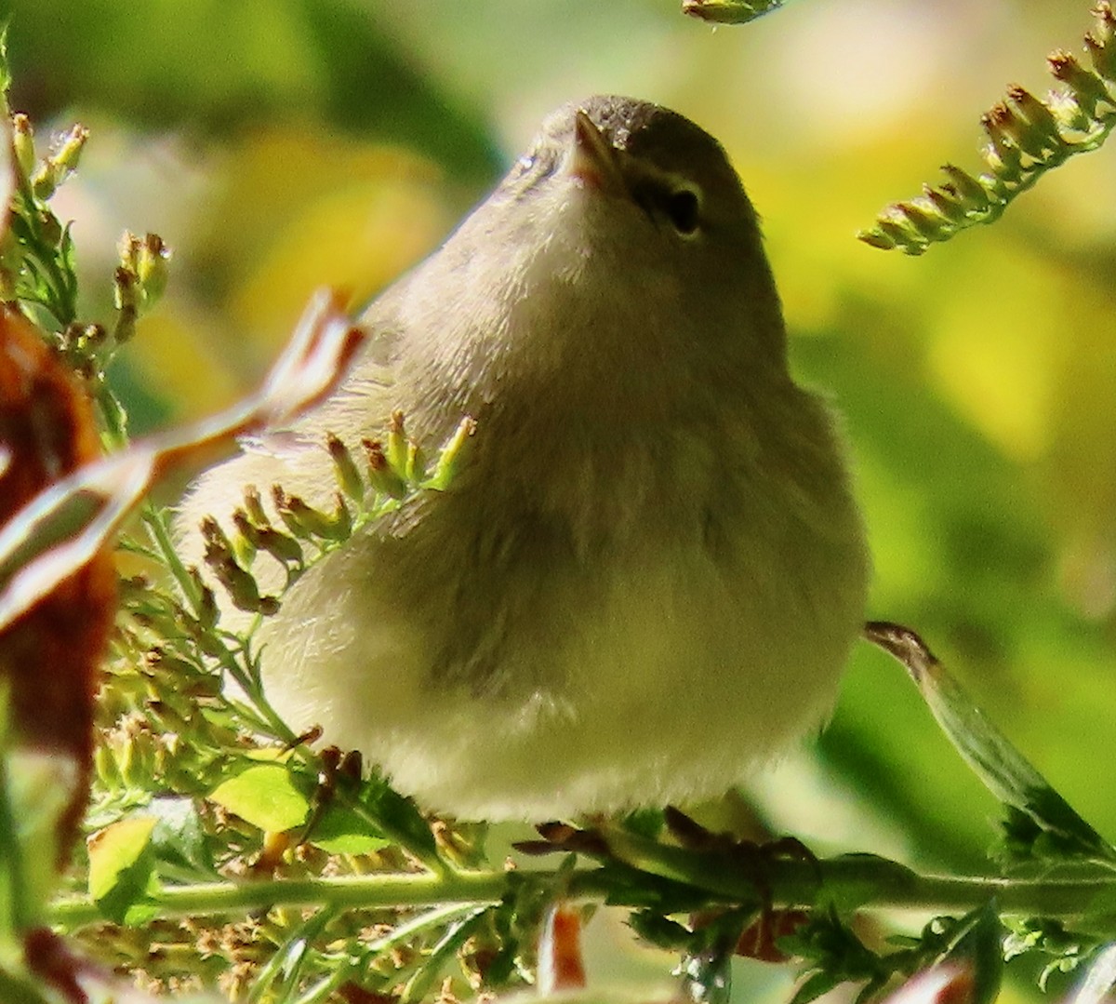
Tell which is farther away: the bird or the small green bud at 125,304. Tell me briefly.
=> I think the bird.
